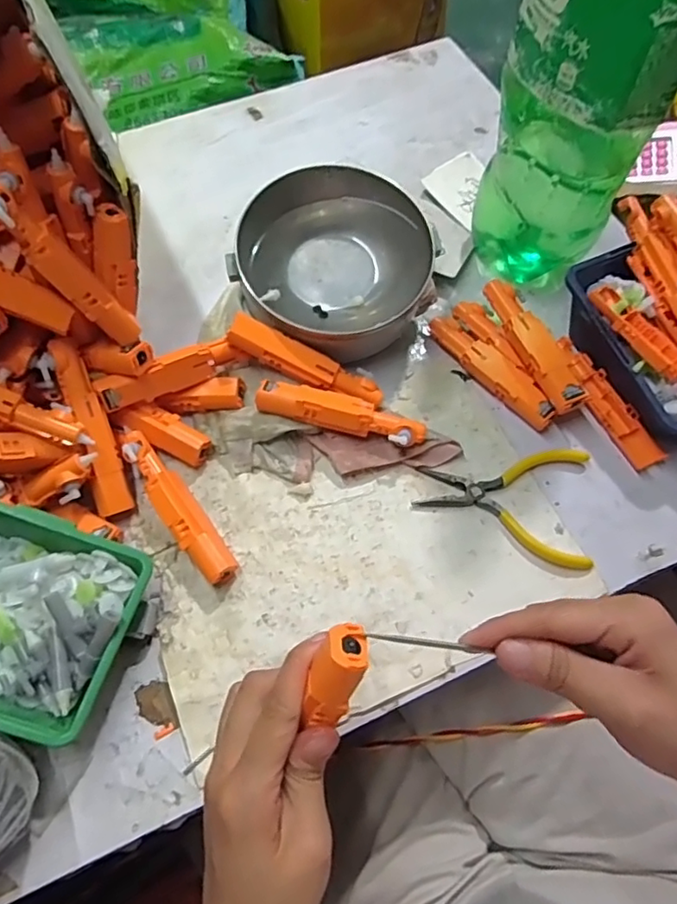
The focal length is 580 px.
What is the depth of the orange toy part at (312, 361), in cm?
42.4
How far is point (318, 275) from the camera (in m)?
0.415
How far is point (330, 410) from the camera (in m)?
0.407
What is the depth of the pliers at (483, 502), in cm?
40.8
